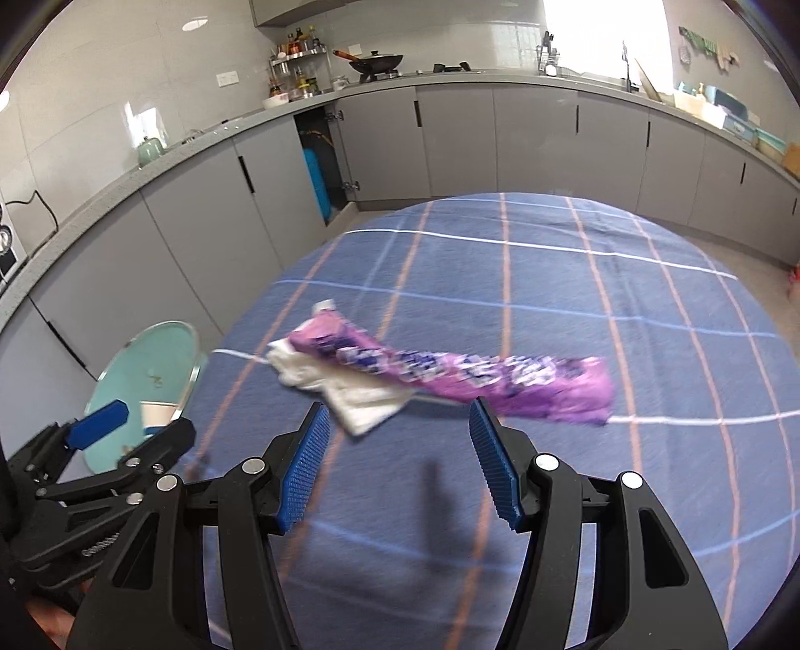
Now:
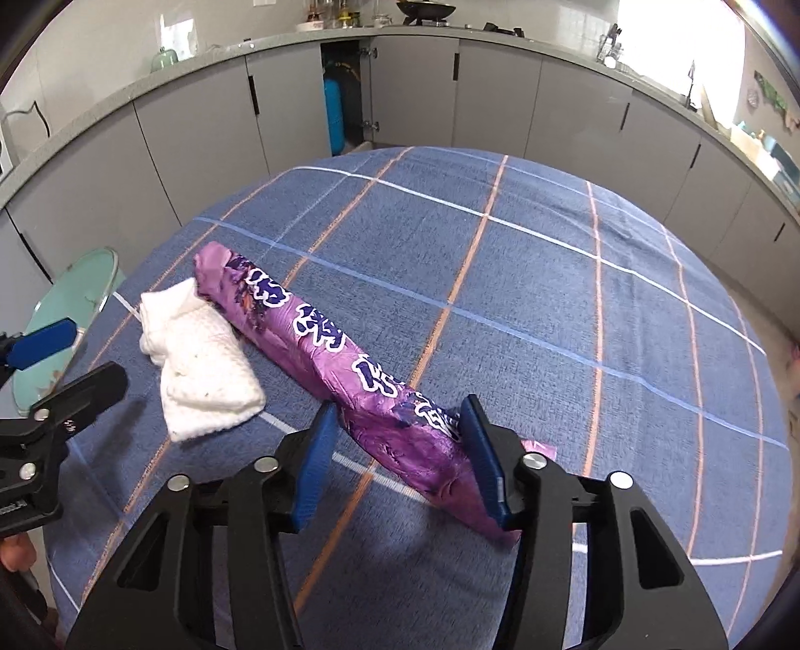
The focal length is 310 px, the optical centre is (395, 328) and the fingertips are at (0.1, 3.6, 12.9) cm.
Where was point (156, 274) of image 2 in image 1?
[264, 327]
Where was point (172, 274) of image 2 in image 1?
[284, 324]
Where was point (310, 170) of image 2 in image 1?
[364, 232]
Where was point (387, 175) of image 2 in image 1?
[426, 227]
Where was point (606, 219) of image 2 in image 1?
[587, 222]
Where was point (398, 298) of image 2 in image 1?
[473, 307]
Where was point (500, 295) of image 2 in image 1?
[535, 291]
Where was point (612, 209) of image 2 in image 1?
[589, 213]
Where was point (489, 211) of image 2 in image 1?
[507, 239]
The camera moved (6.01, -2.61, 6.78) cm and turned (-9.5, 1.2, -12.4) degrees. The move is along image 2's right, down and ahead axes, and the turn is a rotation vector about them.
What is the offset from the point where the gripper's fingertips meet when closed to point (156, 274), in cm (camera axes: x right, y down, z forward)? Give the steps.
Match in image 1: (264, 327)
Lens distortion: too large to triangulate
Depth by eye ≈ 16.5 cm
Right of the camera ≈ -16.6 cm
Down from the camera ≈ -3.8 cm
Offset = (right, down, depth) - fingertips = (-16.6, -3.8, 16.5) - (0.1, 3.6, 12.9) = (-16.7, -7.4, 3.6) cm
Between the fingers? no
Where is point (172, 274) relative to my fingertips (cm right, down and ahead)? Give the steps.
Match in image 1: (284, 324)
Lens distortion: too large to triangulate
Depth by eye ≈ 16.5 cm
Right of the camera ≈ -15.0 cm
Down from the camera ≈ -3.6 cm
Offset = (right, down, depth) - fingertips = (-15.0, -3.6, 16.5) - (0.1, 3.6, 12.9) = (-15.1, -7.2, 3.6) cm
Between the fingers? no
